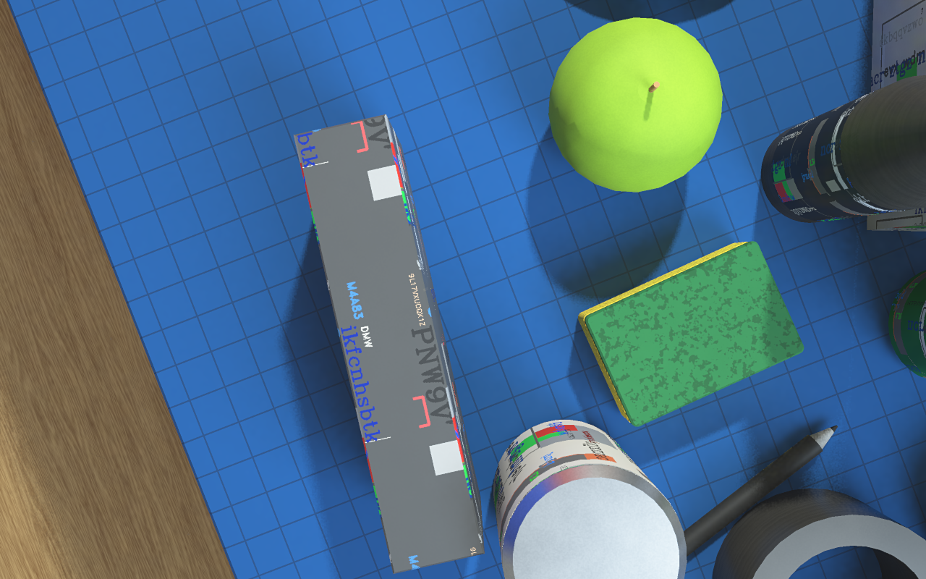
Q1. Looking at this photo, what's the depth of the pen near (756, 488) (m)? Number only.
A1. 0.430

Q2. What's the depth to the can near (582, 509) (m)? Number only.
A2. 0.330

Q3. camera to the box near (393, 342) distance pls
(in m) Number only.
A3. 0.349

Q4. What's the distance from my viewpoint to the sponge near (691, 332) (m)? Number only.
A4. 0.408

Q5. depth from camera for the spot at (765, 40)
(in m) Number only.
A5. 0.435

